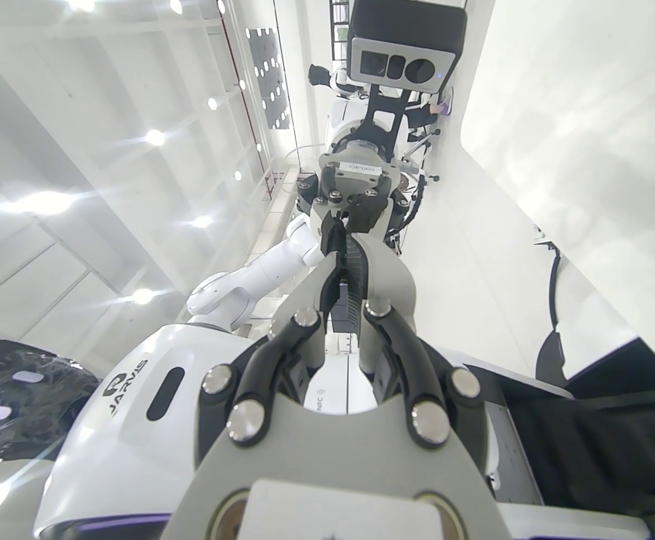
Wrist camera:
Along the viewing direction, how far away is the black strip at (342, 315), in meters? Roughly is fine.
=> It's roughly 0.12 m from the lens.
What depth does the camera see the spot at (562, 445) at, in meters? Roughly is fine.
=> 0.49 m, roughly.
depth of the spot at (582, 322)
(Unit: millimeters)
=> Estimated at 569 mm.
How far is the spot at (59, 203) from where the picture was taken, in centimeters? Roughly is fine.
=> Approximately 370 cm.
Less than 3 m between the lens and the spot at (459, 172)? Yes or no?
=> Yes
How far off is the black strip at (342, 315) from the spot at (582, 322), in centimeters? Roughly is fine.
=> Roughly 76 cm.
